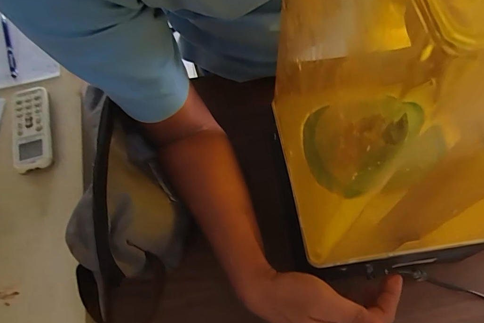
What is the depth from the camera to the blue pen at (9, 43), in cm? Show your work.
Edges: (2, 14), (15, 78)
True span across the line of sight ~ 10.5 cm
Apparent span = sqrt((15 - 2)**2 + (78 - 14)**2) = 65 px
Focal length ~ 340 px
Distance from the camera = focal length * true span / apparent span = 340 * 10.5 / 65 = 54.9 cm
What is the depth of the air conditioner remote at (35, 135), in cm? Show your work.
Edges: (28, 88), (33, 170)
True span across the line of sight ~ 11.5 cm
Apparent span = sqrt((33 - 28)**2 + (170 - 88)**2) = 82 px
Distance from the camera = focal length * true span / apparent span = 340 * 11.5 / 82 = 47.7 cm
